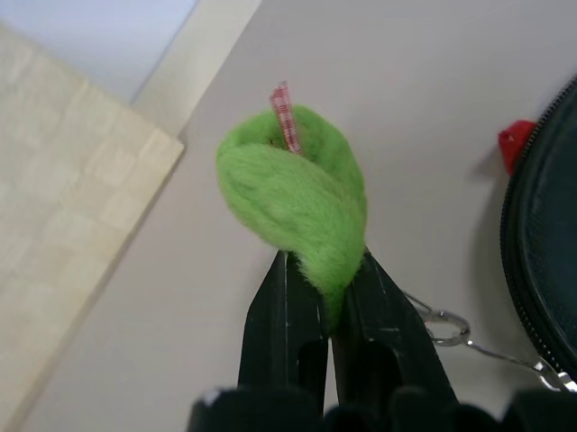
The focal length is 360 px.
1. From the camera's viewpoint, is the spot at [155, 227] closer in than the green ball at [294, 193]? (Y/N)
N
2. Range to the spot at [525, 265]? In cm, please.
11.7 centimeters
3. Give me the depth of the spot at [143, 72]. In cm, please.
52.8 centimeters
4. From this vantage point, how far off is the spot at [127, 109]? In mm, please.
316 millimeters
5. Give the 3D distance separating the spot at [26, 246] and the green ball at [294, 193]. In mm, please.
313 millimeters
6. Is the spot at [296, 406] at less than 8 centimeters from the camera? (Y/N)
Y
